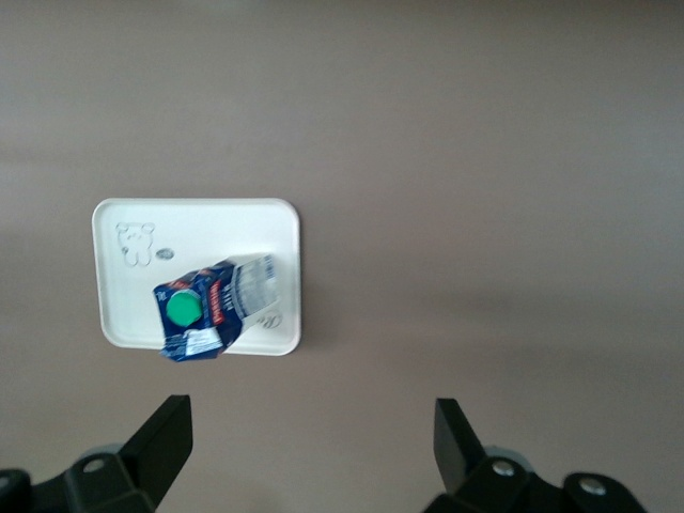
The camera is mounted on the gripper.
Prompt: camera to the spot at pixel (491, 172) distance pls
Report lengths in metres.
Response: approx. 0.527 m

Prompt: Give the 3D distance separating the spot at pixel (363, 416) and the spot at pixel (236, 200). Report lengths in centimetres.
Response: approx. 35.8 cm

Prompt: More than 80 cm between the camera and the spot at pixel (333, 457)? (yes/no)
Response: no

